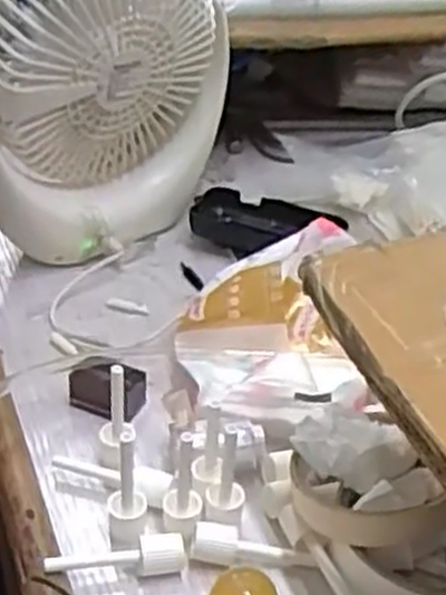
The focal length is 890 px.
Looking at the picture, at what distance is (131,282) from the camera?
62.3 cm

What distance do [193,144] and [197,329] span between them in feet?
0.605

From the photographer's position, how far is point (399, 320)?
365 mm

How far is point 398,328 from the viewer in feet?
1.180

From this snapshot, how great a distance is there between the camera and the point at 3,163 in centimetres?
56.0

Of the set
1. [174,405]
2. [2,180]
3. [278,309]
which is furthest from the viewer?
[2,180]

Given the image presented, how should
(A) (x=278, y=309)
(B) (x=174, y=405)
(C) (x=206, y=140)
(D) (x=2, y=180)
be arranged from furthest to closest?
(C) (x=206, y=140), (D) (x=2, y=180), (A) (x=278, y=309), (B) (x=174, y=405)

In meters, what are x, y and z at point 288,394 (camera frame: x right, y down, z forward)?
(0.035, 0.052, 0.475)

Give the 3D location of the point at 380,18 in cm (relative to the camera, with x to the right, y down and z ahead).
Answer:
(12.6, -22.3, 73.6)

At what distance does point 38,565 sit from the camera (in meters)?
0.406

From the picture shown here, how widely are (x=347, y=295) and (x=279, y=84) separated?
54.8cm

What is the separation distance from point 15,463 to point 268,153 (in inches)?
16.36

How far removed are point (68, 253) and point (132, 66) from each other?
0.133 m

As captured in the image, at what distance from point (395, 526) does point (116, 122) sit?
0.338 m

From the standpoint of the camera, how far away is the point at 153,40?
1.910 feet

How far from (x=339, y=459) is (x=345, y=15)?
434 mm

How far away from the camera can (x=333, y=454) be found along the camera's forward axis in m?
0.421

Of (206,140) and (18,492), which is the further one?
(206,140)

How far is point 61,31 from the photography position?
0.539 meters

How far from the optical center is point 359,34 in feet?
2.414

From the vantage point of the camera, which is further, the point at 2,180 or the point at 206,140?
the point at 206,140

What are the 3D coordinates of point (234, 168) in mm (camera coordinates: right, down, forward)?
(10, -113, 788)
